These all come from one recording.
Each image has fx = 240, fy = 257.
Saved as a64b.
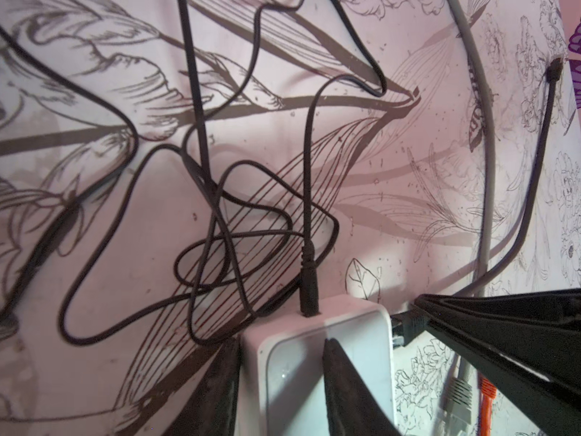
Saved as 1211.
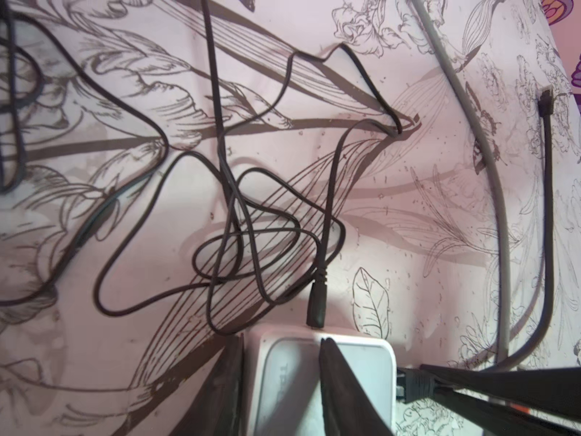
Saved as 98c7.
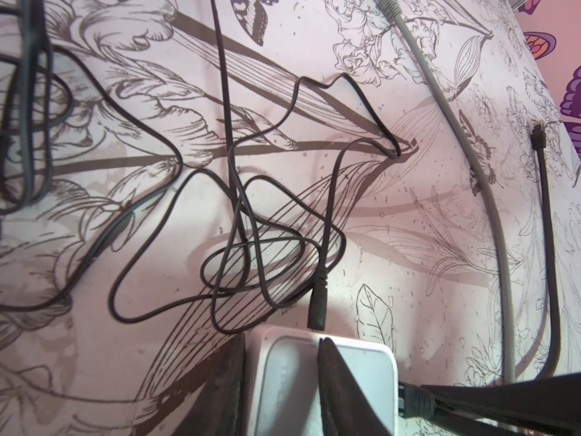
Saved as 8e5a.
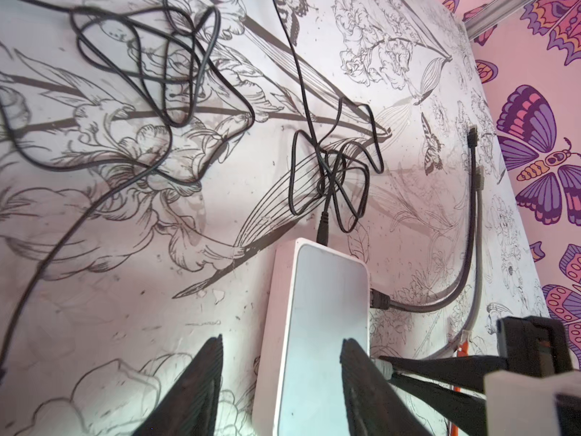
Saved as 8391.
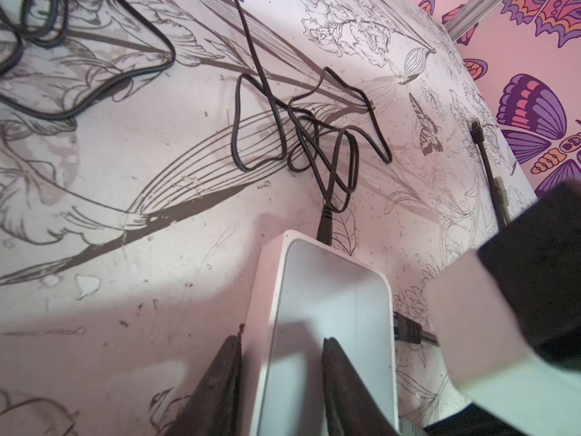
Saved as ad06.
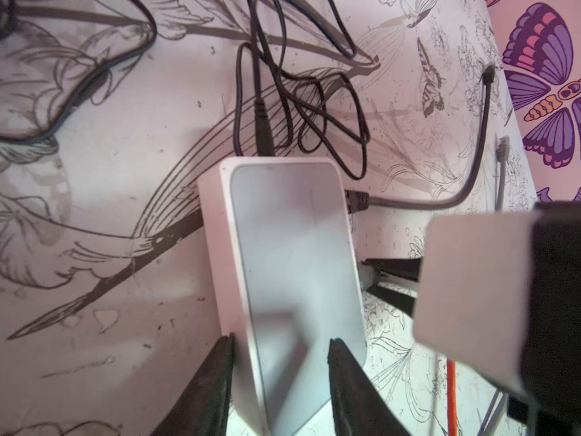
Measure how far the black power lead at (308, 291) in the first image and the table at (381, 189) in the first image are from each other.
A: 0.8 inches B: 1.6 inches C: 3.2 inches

C

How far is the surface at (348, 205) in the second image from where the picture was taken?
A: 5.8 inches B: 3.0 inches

A

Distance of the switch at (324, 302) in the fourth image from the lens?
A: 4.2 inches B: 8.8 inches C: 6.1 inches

C

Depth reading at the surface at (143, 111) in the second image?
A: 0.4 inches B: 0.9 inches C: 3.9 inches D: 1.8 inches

C

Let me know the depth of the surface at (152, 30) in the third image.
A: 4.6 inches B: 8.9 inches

A

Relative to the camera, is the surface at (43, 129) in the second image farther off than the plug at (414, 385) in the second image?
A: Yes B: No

B

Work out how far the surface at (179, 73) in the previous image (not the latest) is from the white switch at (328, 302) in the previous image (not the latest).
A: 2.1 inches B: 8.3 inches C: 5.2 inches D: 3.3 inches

C

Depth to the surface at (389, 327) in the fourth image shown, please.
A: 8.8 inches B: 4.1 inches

A

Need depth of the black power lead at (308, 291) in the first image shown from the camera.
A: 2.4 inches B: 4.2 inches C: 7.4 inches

B

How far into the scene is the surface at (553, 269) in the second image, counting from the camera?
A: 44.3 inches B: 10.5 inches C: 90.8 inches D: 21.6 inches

B

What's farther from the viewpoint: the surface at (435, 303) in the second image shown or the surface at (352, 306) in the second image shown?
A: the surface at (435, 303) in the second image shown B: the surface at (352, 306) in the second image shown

A

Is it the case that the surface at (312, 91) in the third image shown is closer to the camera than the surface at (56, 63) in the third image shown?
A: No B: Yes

A

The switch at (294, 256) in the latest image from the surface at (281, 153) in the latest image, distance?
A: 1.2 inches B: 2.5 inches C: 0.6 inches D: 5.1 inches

B

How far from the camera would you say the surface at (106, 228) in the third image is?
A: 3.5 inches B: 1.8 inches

A

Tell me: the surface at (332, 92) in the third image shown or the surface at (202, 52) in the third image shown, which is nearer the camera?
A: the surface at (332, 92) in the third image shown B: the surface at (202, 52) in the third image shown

B

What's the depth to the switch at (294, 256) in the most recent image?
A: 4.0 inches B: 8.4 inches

A

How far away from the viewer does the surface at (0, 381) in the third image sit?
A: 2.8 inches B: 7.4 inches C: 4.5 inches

A

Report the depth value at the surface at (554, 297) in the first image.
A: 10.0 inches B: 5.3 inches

B

